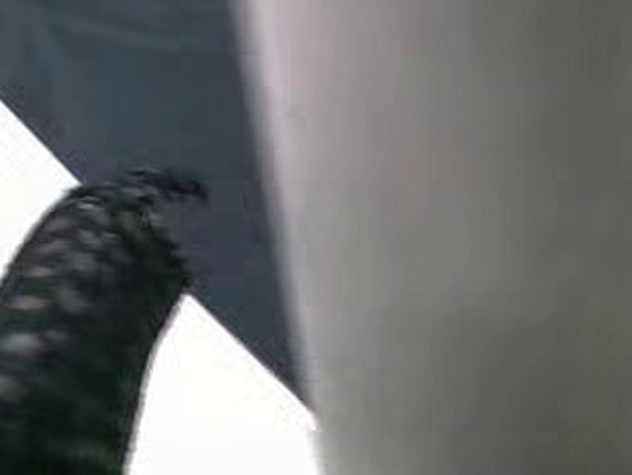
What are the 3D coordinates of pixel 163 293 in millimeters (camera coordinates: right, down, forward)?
(-16, 6, 83)

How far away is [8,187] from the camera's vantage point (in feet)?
0.809

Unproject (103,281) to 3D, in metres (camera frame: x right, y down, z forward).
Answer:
(-0.020, 0.004, 0.074)

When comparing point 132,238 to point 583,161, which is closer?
point 583,161

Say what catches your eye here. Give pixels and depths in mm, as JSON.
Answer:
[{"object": "leg", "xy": [521, 132], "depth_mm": 50}]

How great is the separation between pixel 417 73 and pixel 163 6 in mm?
306

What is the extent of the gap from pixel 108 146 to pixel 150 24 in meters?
0.086

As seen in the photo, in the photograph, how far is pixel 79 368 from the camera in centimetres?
6.7

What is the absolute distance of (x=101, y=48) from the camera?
0.311 m

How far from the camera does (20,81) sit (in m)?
0.298

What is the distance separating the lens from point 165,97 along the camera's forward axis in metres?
0.278

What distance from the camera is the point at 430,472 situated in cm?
6.6

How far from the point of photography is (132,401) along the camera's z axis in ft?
0.241

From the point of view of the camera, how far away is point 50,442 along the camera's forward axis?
6.4cm

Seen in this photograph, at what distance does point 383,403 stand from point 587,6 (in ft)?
0.115

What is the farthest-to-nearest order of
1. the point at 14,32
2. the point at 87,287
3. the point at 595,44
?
the point at 14,32, the point at 87,287, the point at 595,44

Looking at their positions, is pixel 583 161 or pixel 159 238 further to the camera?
pixel 159 238
